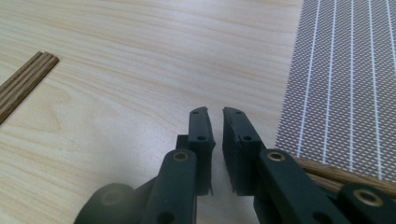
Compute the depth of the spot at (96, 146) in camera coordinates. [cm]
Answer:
12.0
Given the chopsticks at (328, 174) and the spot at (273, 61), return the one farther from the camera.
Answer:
spot at (273, 61)
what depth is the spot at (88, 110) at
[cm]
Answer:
13.4
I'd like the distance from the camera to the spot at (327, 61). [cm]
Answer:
13.8
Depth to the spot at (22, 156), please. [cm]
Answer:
12.1
